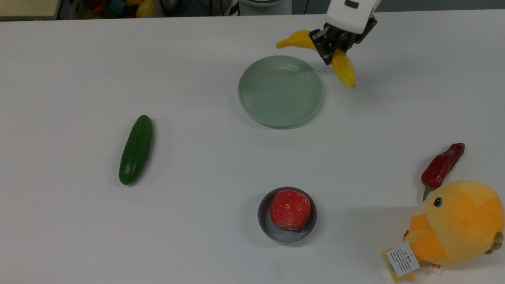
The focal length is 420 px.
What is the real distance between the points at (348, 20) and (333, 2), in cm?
3.6
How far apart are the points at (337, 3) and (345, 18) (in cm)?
2.5
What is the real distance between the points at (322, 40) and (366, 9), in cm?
13.6
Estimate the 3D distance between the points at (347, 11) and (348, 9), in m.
0.005
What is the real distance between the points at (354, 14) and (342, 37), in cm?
12.8
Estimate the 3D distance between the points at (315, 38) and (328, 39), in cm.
5.0
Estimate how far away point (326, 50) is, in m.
0.803
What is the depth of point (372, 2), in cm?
64.0
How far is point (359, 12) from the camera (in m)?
0.637
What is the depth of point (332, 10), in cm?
63.7
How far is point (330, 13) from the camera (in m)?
0.638
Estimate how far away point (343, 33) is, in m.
0.753
